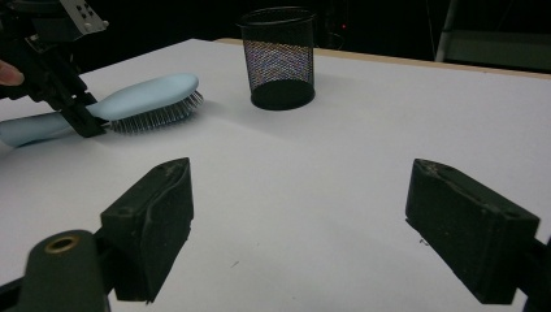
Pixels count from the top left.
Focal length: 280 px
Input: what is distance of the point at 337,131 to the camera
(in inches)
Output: 11.3in
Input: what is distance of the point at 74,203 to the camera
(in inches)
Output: 9.3in
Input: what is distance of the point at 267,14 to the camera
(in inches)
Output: 13.1in
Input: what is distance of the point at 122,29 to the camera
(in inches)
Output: 47.2in
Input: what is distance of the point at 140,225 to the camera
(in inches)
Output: 2.4in
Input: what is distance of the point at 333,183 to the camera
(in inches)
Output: 8.9in
